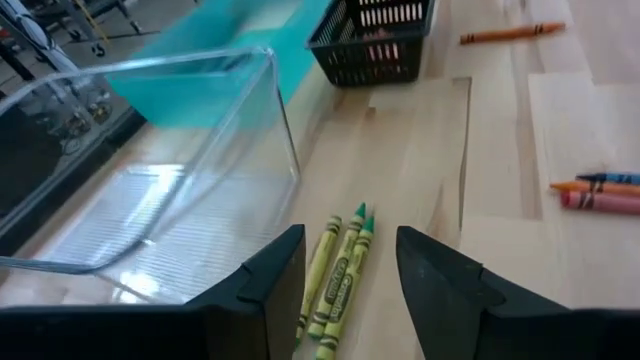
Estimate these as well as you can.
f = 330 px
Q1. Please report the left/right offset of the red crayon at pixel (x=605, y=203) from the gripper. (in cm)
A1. Right 14.7 cm.

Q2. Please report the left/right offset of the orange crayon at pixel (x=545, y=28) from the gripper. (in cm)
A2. Right 20.3 cm.

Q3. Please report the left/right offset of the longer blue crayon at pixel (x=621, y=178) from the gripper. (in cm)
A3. Right 16.1 cm.

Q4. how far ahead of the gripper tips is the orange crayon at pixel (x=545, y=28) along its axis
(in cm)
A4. 24.4 cm.

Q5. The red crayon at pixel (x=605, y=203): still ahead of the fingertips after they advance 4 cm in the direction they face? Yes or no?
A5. Yes.

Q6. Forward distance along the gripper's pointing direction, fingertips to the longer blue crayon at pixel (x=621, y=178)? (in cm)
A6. 7.8 cm.

